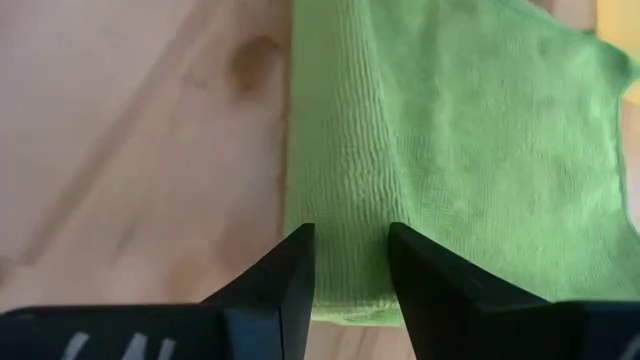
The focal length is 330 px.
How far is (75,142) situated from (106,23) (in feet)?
0.149

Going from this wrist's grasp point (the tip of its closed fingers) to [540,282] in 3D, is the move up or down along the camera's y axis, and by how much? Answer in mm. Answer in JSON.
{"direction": "down", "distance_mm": 33}

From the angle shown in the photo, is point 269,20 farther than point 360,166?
Yes

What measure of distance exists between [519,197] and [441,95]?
0.069 m

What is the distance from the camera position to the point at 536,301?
2.29 inches

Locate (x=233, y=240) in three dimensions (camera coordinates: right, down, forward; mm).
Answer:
(-31, 21, 116)

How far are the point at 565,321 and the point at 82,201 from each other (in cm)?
12.3

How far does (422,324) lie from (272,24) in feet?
0.420

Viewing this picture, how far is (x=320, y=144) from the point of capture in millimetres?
116

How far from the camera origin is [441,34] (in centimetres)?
16.4

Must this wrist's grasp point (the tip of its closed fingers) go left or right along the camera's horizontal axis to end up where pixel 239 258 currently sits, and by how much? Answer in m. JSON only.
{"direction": "left", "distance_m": 0.040}

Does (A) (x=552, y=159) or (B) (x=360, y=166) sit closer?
(B) (x=360, y=166)

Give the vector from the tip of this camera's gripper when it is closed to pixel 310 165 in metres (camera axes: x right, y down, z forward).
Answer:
(-0.014, -0.024, 0.007)

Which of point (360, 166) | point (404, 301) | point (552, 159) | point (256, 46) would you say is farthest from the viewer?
point (552, 159)

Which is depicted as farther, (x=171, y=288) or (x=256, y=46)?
(x=256, y=46)

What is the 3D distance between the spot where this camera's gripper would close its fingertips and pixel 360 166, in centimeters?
2.4

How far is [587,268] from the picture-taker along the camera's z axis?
178mm

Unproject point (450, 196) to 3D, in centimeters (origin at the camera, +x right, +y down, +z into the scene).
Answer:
(6.0, 0.7, 14.9)

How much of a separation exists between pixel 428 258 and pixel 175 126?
0.314 ft

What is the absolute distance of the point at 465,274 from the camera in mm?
68

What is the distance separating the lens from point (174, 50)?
0.400 ft

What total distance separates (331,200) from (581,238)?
0.162 metres

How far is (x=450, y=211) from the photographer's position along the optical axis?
0.148 metres

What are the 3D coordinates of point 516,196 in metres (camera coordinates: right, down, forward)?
(0.102, 0.008, 0.168)

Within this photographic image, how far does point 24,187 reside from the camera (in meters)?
0.097

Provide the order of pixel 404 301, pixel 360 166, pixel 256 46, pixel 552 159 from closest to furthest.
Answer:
pixel 404 301 < pixel 360 166 < pixel 256 46 < pixel 552 159

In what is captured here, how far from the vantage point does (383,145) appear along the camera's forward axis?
11.5cm
